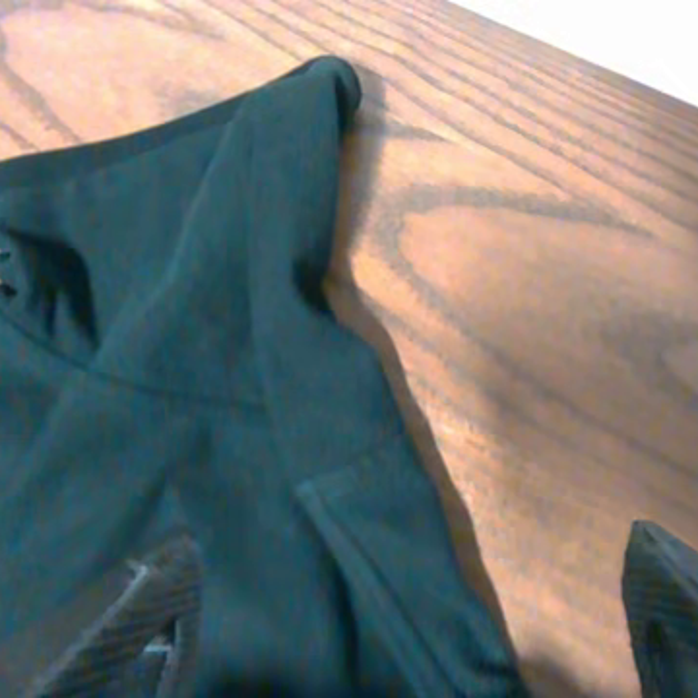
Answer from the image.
How far ahead of the fingertips, along the gripper's axis, is the shirt located at 241,390 in m? -> 0.127
Based on this wrist cam shot, is the shirt located at 241,390 left of where the TCP is now? -> Yes.
